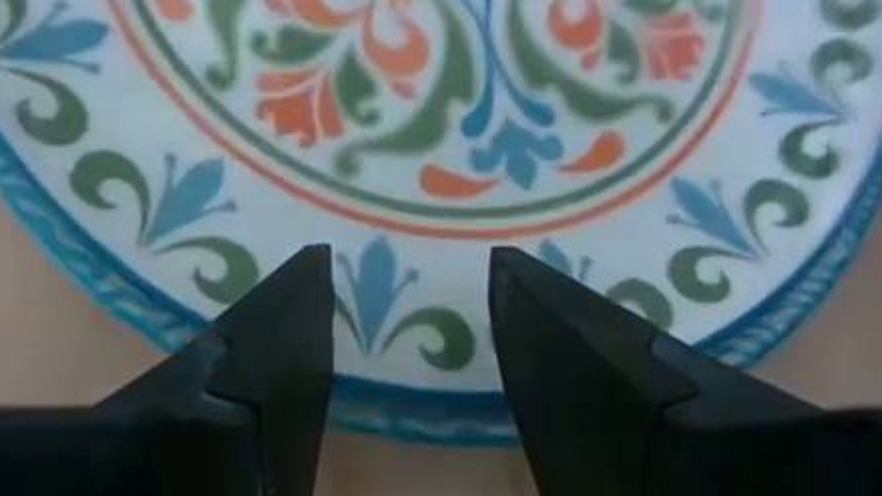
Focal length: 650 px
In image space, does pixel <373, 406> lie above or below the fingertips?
below
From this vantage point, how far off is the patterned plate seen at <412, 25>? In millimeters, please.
128mm
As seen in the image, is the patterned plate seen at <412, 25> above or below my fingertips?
above
